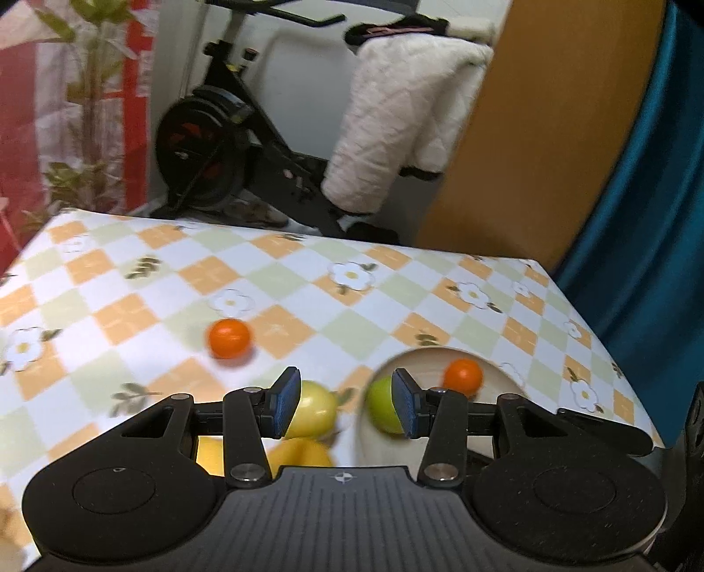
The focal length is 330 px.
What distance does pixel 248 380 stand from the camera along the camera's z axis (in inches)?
10.37

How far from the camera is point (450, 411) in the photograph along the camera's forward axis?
9.0 centimetres

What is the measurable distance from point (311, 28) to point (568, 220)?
1.09m

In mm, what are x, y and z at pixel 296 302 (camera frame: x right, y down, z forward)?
(-50, 5, 347)

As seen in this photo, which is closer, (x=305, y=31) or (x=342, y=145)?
(x=342, y=145)

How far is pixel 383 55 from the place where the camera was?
63.1 cm

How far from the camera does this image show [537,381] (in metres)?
0.34

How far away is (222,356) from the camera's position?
0.26 meters

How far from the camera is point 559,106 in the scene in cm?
42.5

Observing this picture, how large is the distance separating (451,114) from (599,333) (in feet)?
1.97

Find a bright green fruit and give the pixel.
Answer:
(384, 407)

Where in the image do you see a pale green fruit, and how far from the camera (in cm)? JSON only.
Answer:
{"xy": [315, 409], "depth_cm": 21.7}

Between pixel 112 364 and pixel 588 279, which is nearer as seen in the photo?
pixel 112 364

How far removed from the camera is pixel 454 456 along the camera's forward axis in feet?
0.22

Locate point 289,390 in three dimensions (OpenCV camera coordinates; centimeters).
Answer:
(-2.1, 3.6, 12.5)

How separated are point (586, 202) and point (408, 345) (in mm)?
514

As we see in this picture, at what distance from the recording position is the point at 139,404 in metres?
0.21

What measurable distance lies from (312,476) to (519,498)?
0.04 m

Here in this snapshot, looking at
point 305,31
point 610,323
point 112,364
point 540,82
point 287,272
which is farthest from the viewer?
point 305,31
